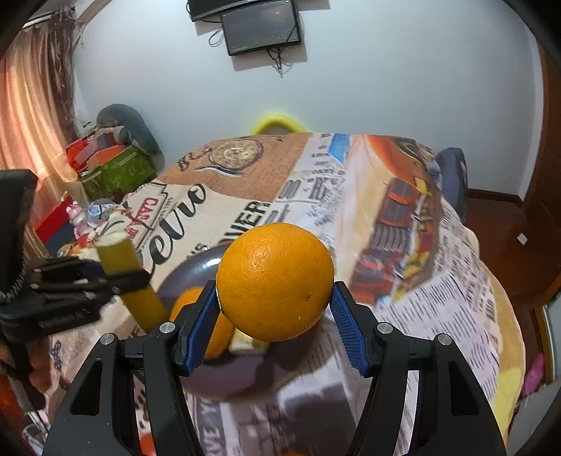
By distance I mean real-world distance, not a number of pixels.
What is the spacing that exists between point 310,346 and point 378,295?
0.094 meters

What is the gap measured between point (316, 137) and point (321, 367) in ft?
1.648

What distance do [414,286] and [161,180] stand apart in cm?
54.4

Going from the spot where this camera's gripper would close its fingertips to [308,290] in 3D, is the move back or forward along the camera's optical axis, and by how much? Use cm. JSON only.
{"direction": "back", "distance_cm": 3.6}

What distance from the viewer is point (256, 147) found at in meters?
0.510

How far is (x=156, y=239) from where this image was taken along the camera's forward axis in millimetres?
330

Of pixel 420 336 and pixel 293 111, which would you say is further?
pixel 293 111

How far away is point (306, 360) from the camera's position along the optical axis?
17.5cm

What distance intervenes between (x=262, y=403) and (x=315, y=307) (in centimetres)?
13.0

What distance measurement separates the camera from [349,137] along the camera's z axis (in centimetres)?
45.7

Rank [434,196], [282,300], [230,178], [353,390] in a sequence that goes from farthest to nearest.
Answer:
[230,178] > [434,196] > [353,390] > [282,300]

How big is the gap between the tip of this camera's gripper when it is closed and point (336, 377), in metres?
0.112

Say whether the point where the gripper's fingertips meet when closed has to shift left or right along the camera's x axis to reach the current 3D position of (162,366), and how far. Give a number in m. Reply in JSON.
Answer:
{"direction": "left", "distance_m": 0.036}

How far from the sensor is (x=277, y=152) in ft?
1.599

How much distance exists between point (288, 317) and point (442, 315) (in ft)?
0.643

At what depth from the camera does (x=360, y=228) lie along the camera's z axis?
11.14 inches

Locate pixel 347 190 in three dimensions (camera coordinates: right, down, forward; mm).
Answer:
(121, -69, 339)

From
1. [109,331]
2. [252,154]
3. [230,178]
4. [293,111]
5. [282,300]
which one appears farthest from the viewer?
[293,111]

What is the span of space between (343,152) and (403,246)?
0.842 ft

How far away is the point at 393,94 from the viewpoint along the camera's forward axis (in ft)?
2.880

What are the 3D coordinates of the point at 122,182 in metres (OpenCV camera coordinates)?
(-1.025, -0.335, 1.185)

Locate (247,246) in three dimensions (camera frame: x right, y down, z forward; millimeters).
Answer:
(-12, 7, 100)

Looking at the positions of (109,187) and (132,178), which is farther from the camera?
(132,178)

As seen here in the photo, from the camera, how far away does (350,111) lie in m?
1.019

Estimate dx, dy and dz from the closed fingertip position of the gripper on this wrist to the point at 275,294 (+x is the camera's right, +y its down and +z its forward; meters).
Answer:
(-0.001, -0.010, -0.040)

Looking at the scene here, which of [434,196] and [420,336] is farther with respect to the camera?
[434,196]

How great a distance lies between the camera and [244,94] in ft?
3.482
